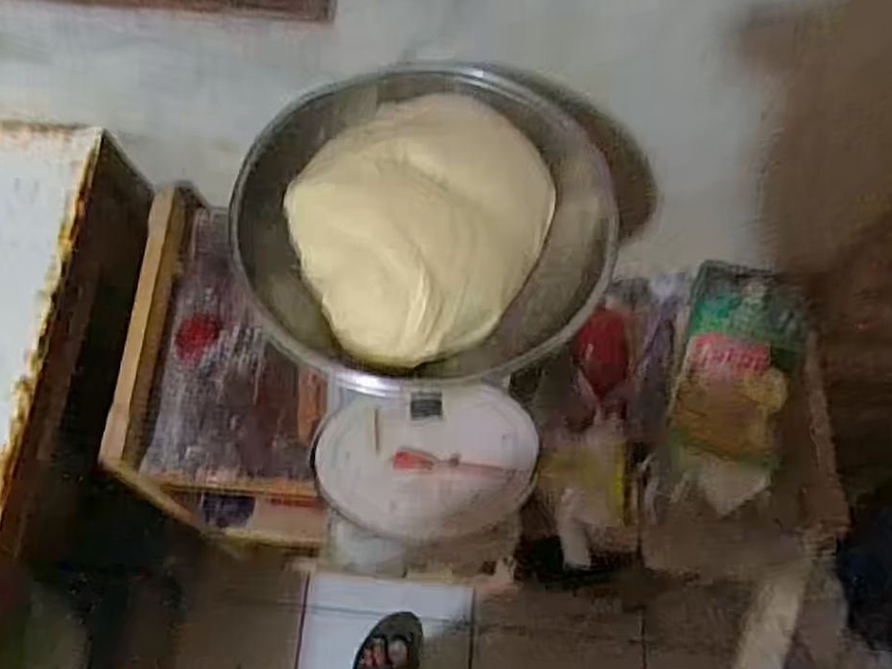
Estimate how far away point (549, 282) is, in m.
0.463
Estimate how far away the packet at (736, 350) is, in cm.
83.3
